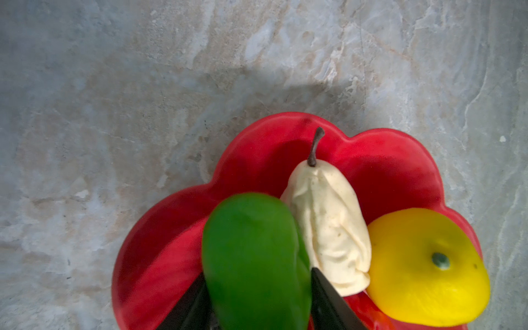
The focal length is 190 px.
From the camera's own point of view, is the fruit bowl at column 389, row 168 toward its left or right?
right

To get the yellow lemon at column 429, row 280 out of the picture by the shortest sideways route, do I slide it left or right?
right

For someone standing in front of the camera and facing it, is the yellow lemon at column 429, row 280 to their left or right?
left

